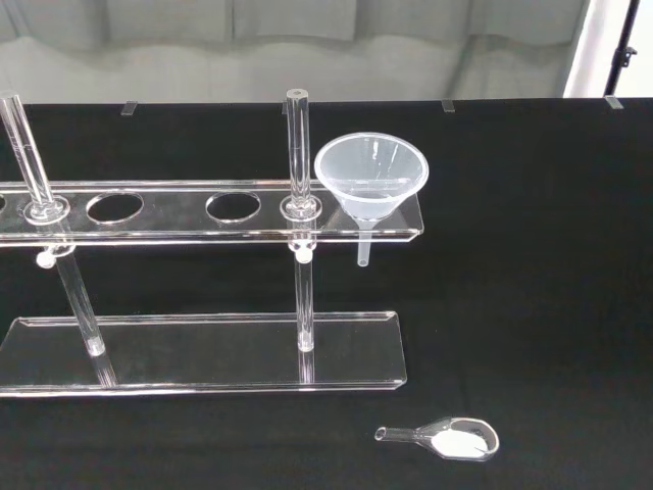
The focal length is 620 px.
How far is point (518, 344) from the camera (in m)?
0.65
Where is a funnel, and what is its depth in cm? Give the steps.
Position in the image: (372, 170)
Edge pixels: (316, 155), (393, 210)
Apparent size = √((393 - 316)² + (210 - 155)²) = 95 px
Real size ≈ 7.5 cm
Distance from the camera = focal length · real size / apparent size = 620 · 7.5 / 95 = 48.9 cm
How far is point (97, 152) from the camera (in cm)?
92.5
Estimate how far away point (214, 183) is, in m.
0.54
